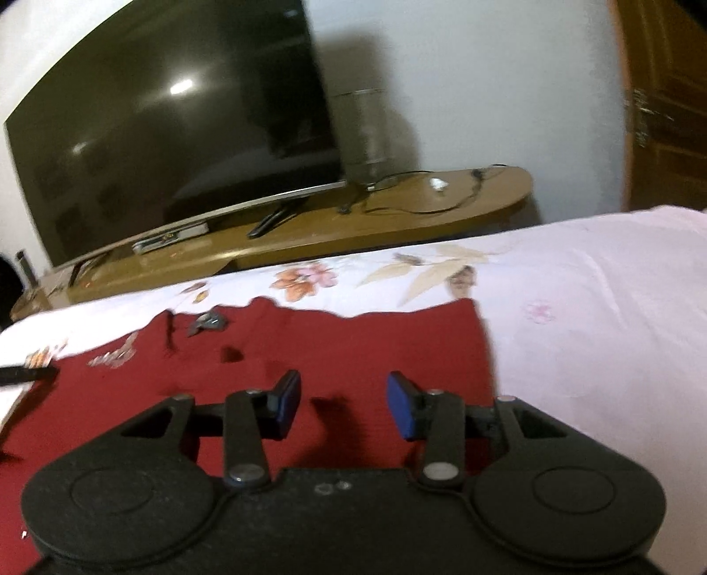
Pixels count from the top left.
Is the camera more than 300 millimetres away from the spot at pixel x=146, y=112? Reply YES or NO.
YES
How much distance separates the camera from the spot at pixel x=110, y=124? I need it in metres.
0.623 metres or so.
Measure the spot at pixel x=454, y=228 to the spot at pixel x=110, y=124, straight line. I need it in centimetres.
Close to 93.6 centimetres.
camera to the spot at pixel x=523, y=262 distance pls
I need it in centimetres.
It's roughly 27.9 centimetres from the lens.
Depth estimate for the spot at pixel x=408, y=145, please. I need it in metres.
The camera is 0.901 metres from the spot at pixel x=408, y=145.
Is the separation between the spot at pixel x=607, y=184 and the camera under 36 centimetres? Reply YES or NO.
NO
